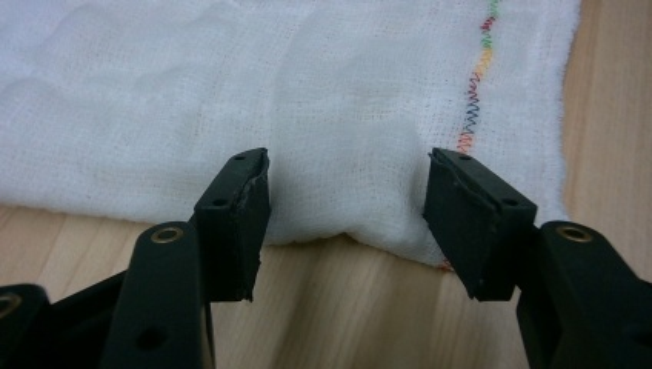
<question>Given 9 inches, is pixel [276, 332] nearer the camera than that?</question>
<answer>yes</answer>
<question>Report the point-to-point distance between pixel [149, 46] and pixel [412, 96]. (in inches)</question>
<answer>4.1 inches</answer>
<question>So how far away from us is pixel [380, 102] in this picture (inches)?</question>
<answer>4.3 inches</answer>
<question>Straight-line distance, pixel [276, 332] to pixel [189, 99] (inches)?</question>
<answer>3.4 inches</answer>
